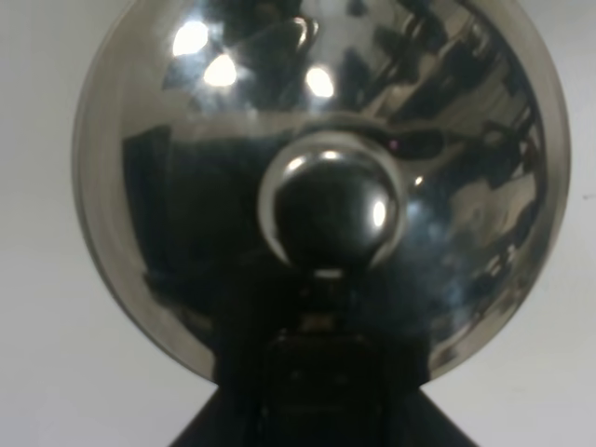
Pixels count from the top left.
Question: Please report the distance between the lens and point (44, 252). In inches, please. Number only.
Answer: 11

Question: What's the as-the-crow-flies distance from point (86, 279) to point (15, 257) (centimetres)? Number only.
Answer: 3

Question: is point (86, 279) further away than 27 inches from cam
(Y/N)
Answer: N.

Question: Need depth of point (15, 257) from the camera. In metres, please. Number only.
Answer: 0.26

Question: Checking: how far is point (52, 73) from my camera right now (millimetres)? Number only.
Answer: 266

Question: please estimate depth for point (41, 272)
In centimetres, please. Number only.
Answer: 27

